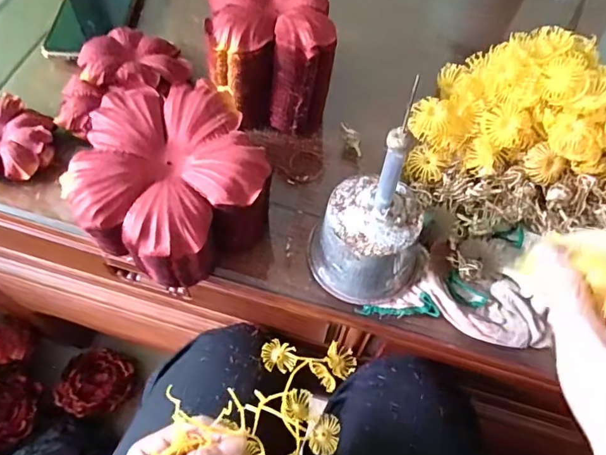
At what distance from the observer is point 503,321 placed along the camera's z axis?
13.89 inches

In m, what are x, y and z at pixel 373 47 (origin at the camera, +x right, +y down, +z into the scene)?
(0.122, -0.309, 0.808)

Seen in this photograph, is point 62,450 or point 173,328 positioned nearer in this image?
point 173,328

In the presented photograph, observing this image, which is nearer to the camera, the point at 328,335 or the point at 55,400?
the point at 328,335

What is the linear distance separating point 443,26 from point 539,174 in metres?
0.512

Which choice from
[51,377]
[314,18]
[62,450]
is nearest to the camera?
[314,18]

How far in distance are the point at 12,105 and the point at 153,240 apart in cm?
22.6

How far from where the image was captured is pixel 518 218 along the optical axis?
371mm

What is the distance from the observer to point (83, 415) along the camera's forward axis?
73.6cm

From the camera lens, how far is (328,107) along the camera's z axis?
83.8 cm

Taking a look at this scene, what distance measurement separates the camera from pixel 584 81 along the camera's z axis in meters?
0.345

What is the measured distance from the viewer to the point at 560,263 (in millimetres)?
259

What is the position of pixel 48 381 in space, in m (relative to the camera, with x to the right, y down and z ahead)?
(-0.417, 0.252, 0.777)

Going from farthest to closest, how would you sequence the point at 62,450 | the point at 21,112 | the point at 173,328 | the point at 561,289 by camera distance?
the point at 62,450 → the point at 173,328 → the point at 21,112 → the point at 561,289

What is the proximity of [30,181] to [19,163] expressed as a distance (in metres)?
0.018

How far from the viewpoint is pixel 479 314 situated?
0.356 meters

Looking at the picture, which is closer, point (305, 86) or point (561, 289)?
point (561, 289)

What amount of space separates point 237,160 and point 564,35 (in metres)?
0.296

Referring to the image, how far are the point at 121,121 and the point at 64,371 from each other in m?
0.599

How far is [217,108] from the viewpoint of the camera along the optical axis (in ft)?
1.135

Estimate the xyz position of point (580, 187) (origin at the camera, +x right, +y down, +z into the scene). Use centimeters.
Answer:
(22.3, -3.2, 37.4)

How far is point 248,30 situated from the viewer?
0.375m

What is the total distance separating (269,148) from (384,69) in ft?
1.576
